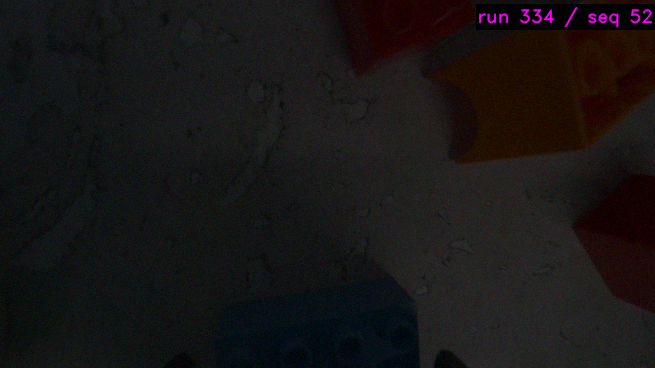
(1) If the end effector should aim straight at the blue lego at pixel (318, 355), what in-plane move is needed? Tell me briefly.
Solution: About 0.2 cm to the right and 0.8 cm up.
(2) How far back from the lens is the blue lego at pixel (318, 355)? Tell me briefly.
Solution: Depth: 8.7 cm.
